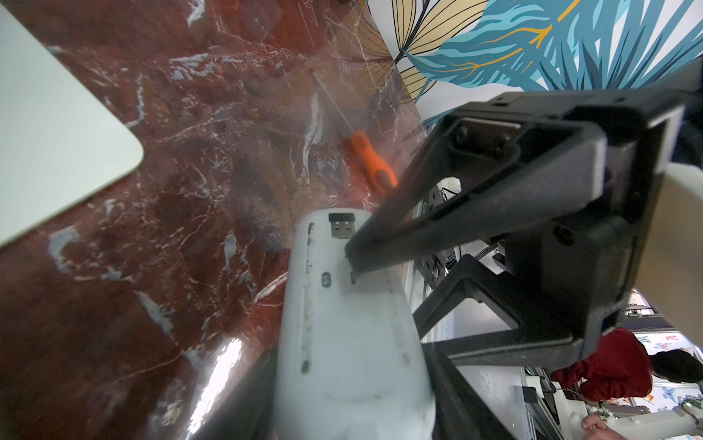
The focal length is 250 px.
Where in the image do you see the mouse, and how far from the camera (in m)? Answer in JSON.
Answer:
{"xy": [342, 323], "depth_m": 0.089}

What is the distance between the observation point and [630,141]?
0.251 feet

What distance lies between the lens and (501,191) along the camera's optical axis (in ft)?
0.25

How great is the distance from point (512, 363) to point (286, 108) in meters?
0.22

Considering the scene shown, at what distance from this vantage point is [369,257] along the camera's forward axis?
0.09m

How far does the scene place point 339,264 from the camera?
0.11m

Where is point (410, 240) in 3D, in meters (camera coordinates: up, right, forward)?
(-0.008, 0.021, 0.087)

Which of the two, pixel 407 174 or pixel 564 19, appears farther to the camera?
pixel 564 19

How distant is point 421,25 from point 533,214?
1.897ft

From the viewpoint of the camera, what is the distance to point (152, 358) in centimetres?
10.4

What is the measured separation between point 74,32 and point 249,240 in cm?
12.0

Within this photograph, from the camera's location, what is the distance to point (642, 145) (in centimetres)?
7.6

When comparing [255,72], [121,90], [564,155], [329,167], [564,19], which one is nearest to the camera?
[564,155]

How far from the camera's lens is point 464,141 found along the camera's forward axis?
0.11 meters

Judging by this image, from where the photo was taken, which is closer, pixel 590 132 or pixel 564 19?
pixel 590 132

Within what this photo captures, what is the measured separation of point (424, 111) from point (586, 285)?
0.59m

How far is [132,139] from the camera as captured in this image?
11.1cm

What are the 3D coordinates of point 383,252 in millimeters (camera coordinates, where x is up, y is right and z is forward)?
(-12, 12, 90)
